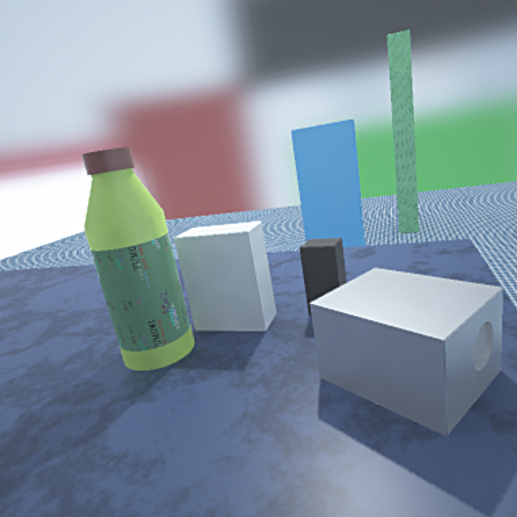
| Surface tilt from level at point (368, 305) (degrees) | 0° |
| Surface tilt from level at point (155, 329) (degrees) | 90° |
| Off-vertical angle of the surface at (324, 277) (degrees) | 0° |
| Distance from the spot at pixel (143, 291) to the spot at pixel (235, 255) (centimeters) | 6.8cm |
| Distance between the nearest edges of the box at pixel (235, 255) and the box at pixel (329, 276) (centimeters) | 2.8cm |
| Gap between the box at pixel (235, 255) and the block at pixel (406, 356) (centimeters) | 7.1cm |
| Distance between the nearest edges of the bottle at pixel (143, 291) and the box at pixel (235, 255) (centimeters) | 0.7cm |
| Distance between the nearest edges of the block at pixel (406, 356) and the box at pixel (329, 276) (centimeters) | 3.6cm |
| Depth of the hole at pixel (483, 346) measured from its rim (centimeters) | 0.3cm |
